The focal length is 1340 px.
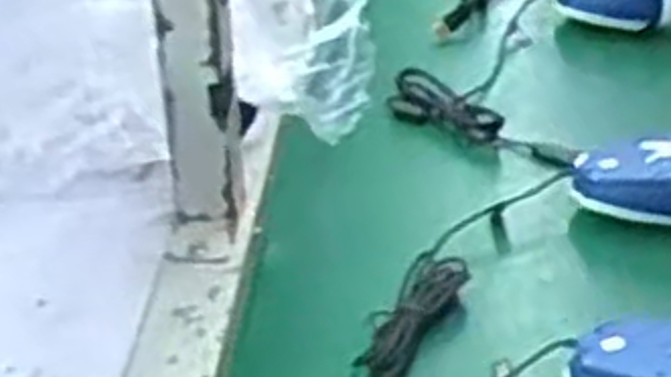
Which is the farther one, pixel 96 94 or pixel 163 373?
pixel 96 94

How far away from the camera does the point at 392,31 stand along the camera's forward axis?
1013 mm

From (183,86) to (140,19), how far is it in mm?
181

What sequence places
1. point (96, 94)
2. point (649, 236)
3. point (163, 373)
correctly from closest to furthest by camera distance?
point (163, 373), point (649, 236), point (96, 94)

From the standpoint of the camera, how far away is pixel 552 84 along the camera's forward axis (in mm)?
1011

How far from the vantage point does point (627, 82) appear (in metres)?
1.050

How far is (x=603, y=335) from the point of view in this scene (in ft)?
2.315

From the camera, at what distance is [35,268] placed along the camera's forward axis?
0.803 m

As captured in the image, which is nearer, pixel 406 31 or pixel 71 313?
pixel 71 313

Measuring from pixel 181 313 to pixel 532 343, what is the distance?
20.1cm

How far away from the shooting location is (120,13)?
0.974 meters

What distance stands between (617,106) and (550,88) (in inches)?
2.95

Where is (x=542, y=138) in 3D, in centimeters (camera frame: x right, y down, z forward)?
(14.2, -3.4, 91.4)

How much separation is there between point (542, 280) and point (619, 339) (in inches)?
4.67

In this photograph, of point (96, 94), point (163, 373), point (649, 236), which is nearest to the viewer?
point (163, 373)

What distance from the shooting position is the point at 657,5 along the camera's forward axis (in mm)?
1017

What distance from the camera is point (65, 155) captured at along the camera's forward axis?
88.0 centimetres

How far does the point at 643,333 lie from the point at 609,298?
0.321 ft

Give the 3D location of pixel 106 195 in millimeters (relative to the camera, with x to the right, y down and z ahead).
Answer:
(-145, 5, 870)

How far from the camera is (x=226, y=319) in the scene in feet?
2.535

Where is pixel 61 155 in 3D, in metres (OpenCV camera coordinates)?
(-0.175, -0.021, 0.880)

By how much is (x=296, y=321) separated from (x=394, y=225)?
10.2 centimetres

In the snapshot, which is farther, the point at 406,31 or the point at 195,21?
the point at 406,31
